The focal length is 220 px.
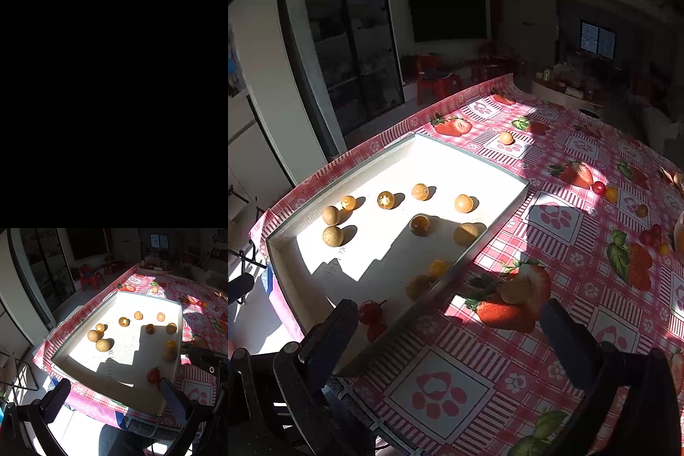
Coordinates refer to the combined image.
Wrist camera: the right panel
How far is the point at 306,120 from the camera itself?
0.938m

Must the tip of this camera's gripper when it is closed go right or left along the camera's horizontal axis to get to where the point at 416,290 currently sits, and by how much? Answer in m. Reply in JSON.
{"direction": "left", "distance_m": 0.031}

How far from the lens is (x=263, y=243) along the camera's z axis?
8.41 inches

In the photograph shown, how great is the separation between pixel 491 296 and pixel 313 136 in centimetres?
139.5

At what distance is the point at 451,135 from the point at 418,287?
31.1cm

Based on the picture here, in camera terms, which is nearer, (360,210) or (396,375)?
(396,375)

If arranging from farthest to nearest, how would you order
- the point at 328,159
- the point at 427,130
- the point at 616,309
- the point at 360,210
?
the point at 328,159 > the point at 427,130 > the point at 360,210 > the point at 616,309

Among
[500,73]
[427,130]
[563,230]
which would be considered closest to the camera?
[563,230]

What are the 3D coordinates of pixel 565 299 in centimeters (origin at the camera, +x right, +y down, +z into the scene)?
(11.1, 7.1, 18.9)

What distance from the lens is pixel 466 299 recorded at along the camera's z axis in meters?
0.196

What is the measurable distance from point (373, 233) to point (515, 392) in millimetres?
225

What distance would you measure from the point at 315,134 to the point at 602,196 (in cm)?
143.5

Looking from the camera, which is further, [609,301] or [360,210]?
[360,210]

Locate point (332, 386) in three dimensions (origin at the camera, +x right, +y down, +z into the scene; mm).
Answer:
(-113, 146, 134)

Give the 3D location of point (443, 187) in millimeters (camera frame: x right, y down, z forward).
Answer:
(-17, -54, 287)

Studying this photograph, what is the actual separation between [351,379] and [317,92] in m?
1.392

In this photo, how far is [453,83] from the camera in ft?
5.860

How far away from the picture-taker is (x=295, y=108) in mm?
835

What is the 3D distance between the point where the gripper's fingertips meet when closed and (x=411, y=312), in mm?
56

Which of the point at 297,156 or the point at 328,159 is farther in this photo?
the point at 328,159

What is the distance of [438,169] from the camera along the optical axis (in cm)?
31.2

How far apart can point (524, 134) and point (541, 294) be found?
330mm

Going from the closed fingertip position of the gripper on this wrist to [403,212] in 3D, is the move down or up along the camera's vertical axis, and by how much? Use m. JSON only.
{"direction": "up", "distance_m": 0.062}

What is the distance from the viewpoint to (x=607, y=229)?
0.243 meters

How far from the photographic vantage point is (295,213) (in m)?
0.227

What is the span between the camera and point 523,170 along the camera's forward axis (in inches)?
12.48

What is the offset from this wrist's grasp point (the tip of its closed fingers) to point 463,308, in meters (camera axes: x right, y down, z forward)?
(0.011, 0.031, 0.063)
